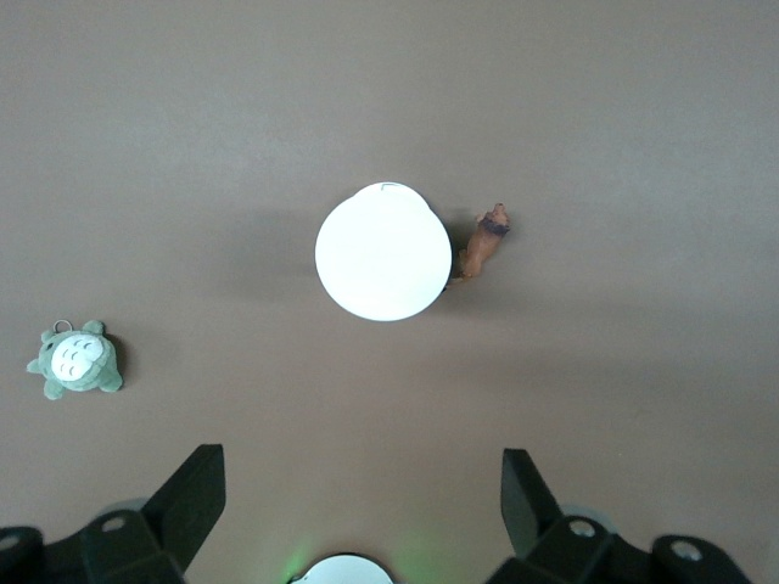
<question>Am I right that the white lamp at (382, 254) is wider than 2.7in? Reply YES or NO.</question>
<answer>YES</answer>
